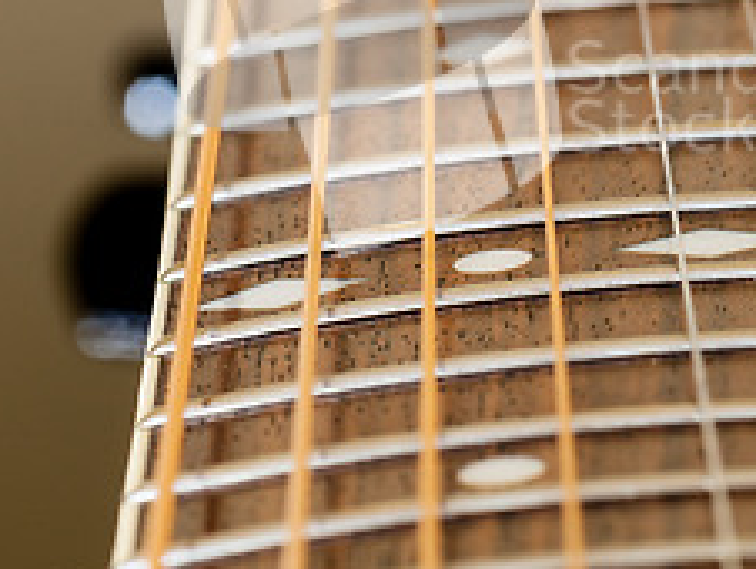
Question: Estimate the distance from the camera to the black tuning knob seen at 115,269.
Answer: 13.8 inches

